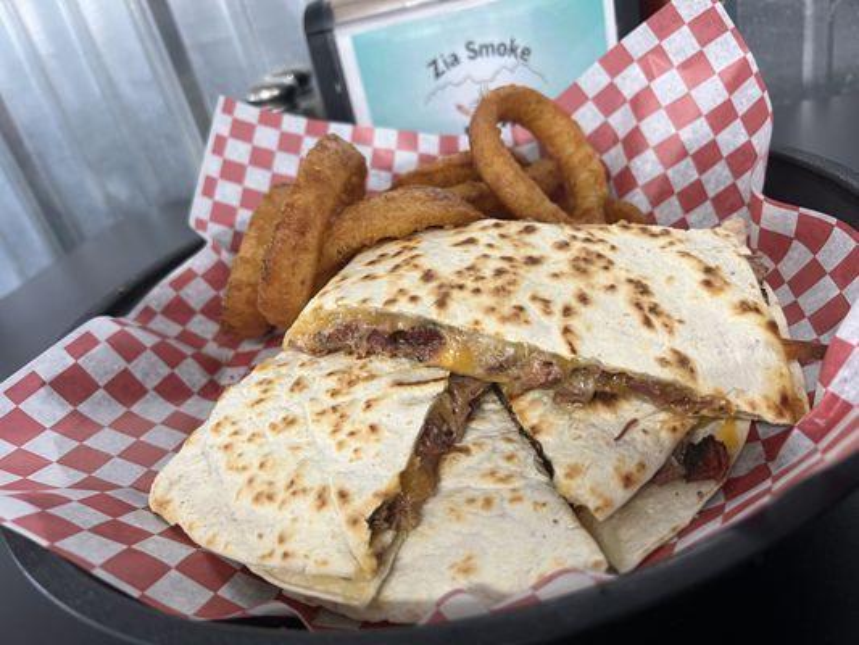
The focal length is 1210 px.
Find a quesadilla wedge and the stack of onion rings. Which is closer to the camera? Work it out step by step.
Quesadilla wedge: at (571, 312), depth ≈ 37.6 cm
Stack of onion rings: at (413, 205), depth ≈ 43.0 cm
Comparison: 37.6 < 43.0
Answer: quesadilla wedge
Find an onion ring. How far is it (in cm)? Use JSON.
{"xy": [308, 226], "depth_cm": 43.7}
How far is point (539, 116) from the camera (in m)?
0.481
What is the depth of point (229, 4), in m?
0.652
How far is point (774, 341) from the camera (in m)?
0.371
